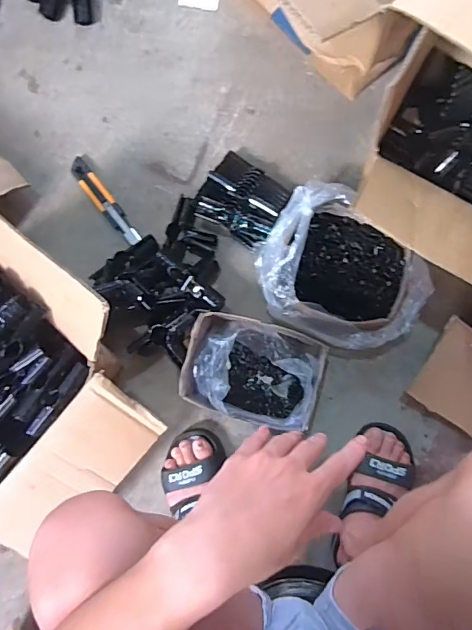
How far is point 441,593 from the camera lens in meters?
0.37

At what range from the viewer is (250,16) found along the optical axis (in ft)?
2.74

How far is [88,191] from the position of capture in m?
0.83

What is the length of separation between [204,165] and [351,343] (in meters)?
0.40

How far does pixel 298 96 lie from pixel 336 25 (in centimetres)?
31.7

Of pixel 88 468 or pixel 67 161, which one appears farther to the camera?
pixel 67 161

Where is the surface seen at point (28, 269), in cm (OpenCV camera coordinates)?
(-27.3, -5.7, 62.7)

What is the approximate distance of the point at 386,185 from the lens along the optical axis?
0.62 m

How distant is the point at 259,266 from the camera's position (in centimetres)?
72.9

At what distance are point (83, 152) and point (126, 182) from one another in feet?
0.31

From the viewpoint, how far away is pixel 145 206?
0.83 metres

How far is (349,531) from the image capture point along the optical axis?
0.65 meters

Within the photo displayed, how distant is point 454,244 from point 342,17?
0.959 ft

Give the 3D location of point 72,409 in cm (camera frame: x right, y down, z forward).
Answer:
(-23.8, 14.0, 67.3)

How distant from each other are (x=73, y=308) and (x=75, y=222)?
27.6 centimetres

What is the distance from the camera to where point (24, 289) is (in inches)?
25.55

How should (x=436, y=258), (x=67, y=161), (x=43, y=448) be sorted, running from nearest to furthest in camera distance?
(x=436, y=258), (x=43, y=448), (x=67, y=161)

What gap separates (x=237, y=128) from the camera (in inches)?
32.66

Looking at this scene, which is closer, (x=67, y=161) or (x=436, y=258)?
(x=436, y=258)

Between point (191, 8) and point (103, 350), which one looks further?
point (191, 8)

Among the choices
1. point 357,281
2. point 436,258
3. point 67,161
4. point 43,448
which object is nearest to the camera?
point 436,258

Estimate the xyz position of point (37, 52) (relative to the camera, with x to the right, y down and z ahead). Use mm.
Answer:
(-350, -459, 877)

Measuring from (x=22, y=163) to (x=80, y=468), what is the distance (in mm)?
557
